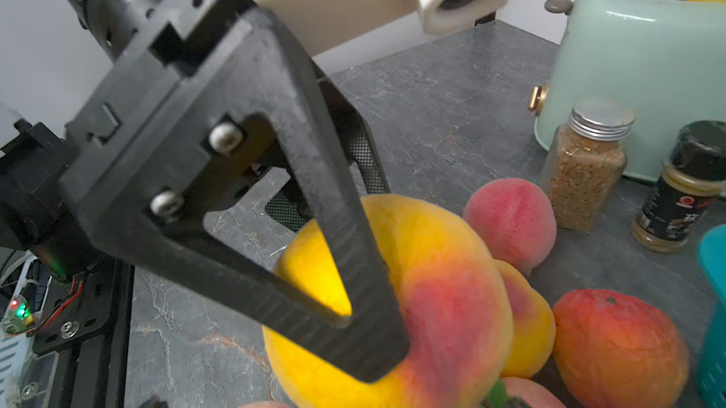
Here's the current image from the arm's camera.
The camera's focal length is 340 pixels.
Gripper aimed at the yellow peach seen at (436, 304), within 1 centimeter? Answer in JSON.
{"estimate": false}

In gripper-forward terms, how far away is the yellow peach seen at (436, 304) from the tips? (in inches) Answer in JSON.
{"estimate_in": 0.2}

